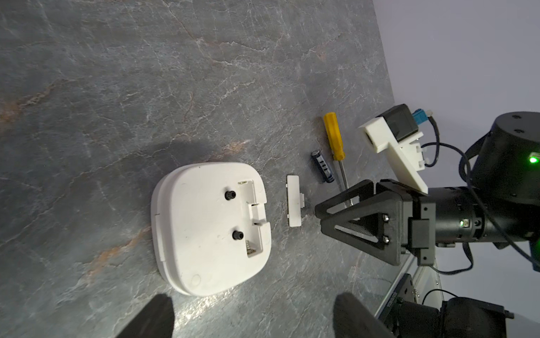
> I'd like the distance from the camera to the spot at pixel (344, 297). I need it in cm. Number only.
9.2
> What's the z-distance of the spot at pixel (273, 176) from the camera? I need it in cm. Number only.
27.4
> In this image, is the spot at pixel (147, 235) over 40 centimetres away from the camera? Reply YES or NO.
NO
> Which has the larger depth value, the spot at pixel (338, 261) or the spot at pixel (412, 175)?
spot at pixel (338, 261)
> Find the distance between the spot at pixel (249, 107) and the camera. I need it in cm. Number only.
26.2
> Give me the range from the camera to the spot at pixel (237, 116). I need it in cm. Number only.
24.8
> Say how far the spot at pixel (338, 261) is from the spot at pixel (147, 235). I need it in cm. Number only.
26.8
